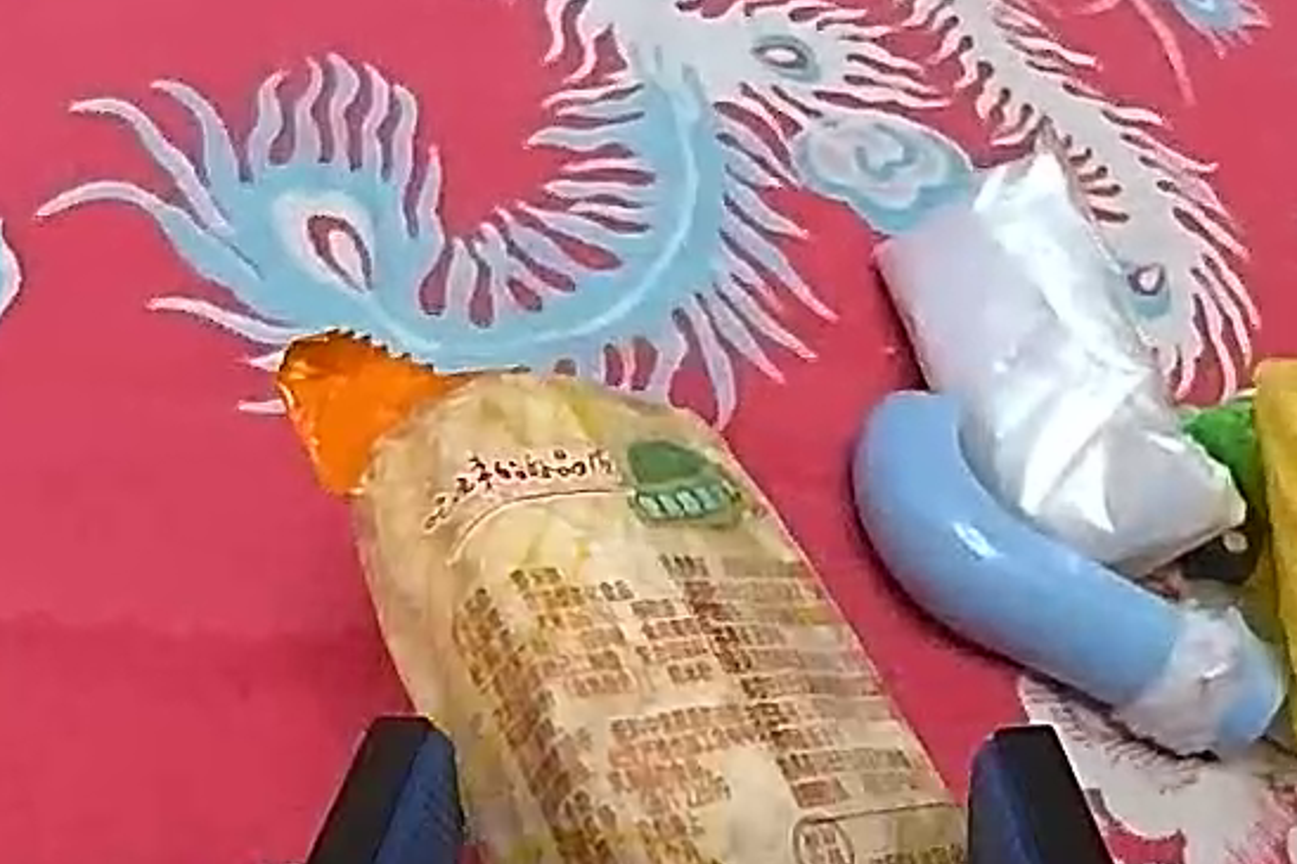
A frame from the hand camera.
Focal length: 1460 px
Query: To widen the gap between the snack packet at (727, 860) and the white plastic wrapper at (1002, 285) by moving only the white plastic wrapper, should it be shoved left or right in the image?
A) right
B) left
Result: A)
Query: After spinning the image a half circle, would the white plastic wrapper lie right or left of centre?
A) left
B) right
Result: A)
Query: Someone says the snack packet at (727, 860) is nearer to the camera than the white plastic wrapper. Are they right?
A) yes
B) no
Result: A)
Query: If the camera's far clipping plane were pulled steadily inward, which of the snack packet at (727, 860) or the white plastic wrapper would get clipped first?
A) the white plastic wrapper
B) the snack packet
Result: A)
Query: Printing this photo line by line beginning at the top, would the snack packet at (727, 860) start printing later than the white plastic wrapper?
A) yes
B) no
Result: A)
